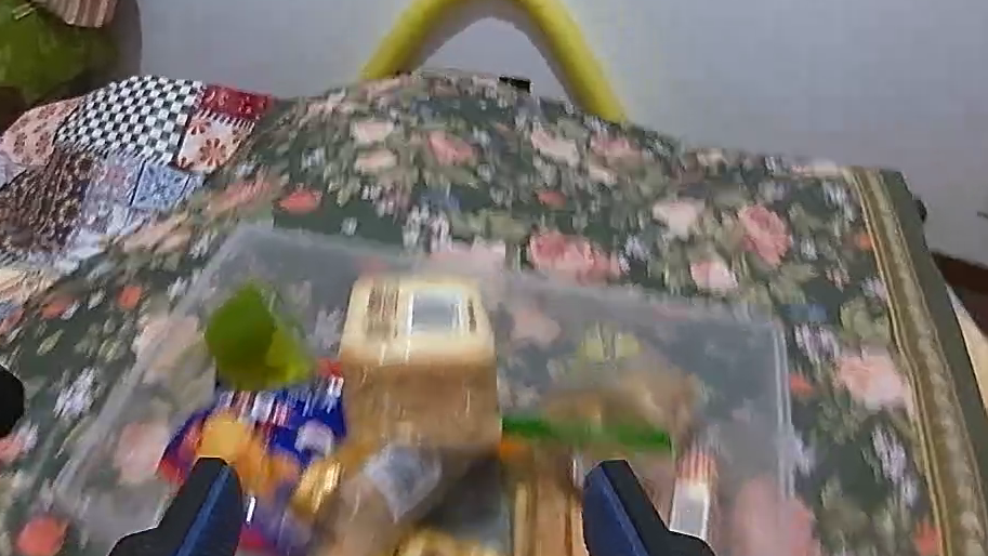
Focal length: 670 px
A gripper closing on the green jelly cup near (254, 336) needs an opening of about 3.9 cm.
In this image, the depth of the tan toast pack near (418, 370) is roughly 22.8 cm.
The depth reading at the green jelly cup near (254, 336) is 27.7 cm.
